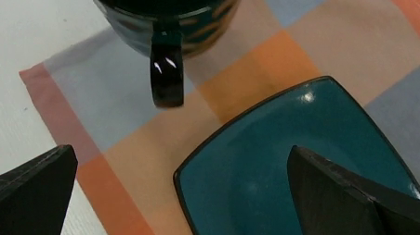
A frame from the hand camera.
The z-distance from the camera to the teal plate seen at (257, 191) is 12.2 in.
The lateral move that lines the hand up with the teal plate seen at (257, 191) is 2.6 in to the right.
